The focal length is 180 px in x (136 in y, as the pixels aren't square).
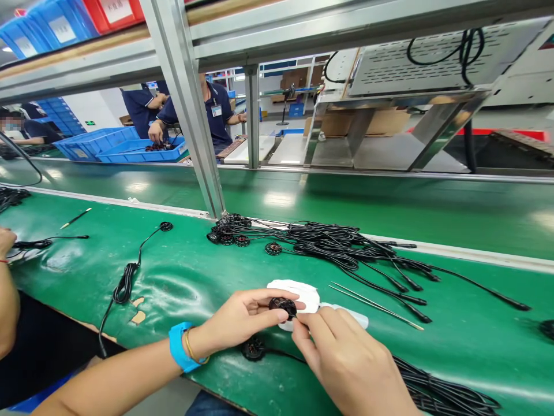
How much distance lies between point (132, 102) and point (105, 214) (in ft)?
4.912

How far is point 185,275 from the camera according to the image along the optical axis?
37.2cm

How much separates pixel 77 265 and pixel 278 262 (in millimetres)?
525

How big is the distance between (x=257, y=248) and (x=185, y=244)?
19.6 centimetres

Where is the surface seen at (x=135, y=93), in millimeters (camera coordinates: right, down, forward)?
(-1085, -1203, 1169)

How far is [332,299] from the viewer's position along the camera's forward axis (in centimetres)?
38.0

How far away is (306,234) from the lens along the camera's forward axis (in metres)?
0.474

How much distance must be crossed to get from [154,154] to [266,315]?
113.4 cm

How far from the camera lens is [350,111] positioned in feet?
3.884

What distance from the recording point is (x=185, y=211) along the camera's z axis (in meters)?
0.566

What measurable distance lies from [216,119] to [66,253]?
127.7 cm

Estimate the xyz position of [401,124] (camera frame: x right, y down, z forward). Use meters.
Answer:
(0.668, -0.625, 1.280)

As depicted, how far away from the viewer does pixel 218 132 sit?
126.1 cm

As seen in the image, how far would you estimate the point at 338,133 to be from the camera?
4.066 feet

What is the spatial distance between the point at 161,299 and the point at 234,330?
19.5 cm

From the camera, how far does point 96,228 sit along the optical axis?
457mm

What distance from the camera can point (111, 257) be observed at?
376 millimetres

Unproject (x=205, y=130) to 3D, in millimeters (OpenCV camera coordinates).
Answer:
(-134, -197, 323)
